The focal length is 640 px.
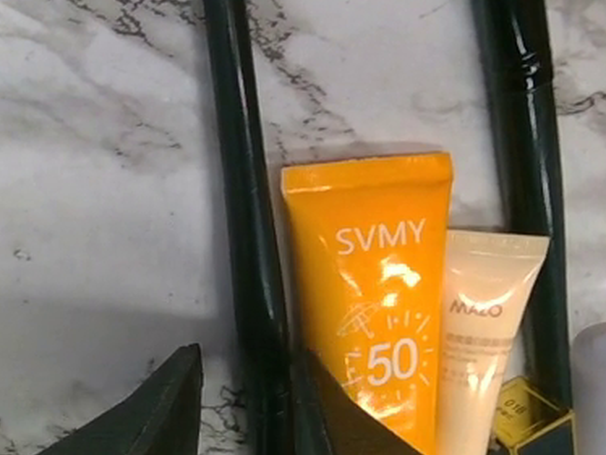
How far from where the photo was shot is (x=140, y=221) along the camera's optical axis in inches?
5.43

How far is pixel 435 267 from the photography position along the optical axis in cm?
15.7

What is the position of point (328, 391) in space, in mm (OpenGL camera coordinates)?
(4, -29, -111)

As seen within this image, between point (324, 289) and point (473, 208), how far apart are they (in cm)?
5.2

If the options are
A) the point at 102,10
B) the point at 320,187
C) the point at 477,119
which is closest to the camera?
the point at 102,10

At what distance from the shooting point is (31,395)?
5.44 inches

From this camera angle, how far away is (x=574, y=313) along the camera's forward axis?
0.200 m

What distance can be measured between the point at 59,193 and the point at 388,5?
0.083 metres

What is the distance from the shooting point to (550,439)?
0.587ft

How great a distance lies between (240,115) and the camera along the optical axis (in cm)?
13.2

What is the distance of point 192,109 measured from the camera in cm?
13.6

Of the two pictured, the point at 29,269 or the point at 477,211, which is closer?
the point at 29,269

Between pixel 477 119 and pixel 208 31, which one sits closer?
pixel 208 31

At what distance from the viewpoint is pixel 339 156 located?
15.3cm

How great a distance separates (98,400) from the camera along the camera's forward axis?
14.5cm

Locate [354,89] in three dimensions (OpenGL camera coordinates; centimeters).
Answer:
(1.2, 3.1, -15.0)

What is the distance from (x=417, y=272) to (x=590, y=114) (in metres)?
0.071

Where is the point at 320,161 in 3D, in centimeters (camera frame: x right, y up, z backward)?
(0.4, 1.5, -15.1)

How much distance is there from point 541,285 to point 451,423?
0.148 feet

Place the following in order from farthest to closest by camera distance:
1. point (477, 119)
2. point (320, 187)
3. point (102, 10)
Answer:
1. point (477, 119)
2. point (320, 187)
3. point (102, 10)

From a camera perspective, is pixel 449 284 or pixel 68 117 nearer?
pixel 68 117

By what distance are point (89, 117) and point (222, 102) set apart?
0.088 ft

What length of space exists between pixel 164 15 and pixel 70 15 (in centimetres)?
1.8
